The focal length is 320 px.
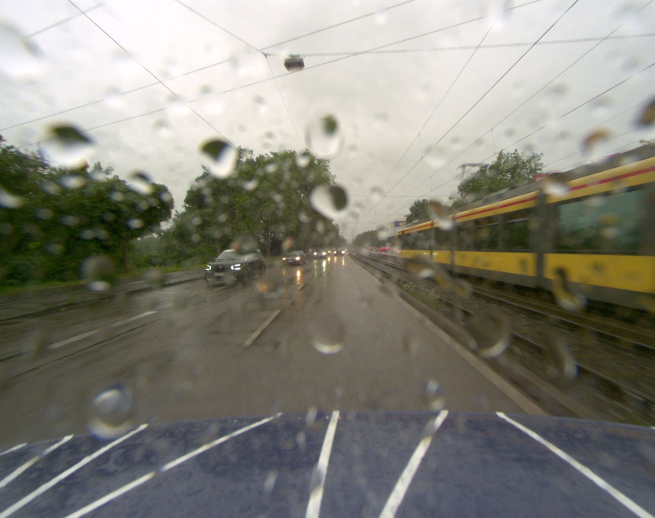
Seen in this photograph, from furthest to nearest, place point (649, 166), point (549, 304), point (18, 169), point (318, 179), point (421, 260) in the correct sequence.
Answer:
1. point (318, 179)
2. point (421, 260)
3. point (18, 169)
4. point (549, 304)
5. point (649, 166)

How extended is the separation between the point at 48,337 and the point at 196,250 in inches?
1456

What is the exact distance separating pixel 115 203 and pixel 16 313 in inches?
304

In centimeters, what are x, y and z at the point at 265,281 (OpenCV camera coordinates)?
(-304, 113, 1611)

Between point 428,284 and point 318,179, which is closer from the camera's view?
point 428,284

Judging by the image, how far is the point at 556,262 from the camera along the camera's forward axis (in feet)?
25.3

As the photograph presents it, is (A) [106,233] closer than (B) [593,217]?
No

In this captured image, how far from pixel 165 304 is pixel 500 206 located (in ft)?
37.7

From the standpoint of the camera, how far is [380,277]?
1666cm

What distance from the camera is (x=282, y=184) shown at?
37.9 meters

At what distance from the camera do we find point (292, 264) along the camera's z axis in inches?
1150

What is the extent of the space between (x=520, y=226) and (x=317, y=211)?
48604 millimetres

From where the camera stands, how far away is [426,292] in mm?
12262

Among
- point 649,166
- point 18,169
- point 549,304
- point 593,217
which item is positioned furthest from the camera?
point 18,169

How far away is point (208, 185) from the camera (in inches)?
1991

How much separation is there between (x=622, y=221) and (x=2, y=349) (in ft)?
38.9

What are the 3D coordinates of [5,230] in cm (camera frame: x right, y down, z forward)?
(-1419, -130, 1460)

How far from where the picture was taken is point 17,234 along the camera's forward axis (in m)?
14.5

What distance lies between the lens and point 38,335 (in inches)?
276

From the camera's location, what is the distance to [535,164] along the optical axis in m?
45.1

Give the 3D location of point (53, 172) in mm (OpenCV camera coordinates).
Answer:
(-13739, -4348, 16480)

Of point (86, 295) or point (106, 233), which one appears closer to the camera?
point (86, 295)

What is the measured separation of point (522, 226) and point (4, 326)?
13.8 metres
